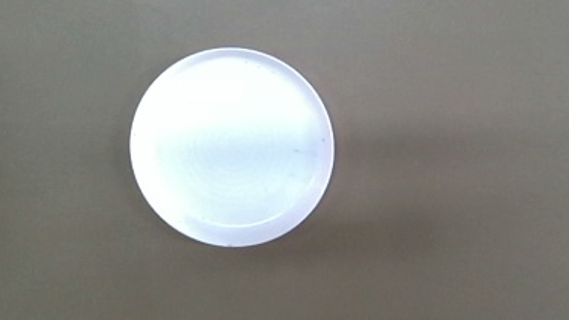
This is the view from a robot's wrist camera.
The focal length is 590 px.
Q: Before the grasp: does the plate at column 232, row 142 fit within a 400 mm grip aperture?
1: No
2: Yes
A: 2: Yes
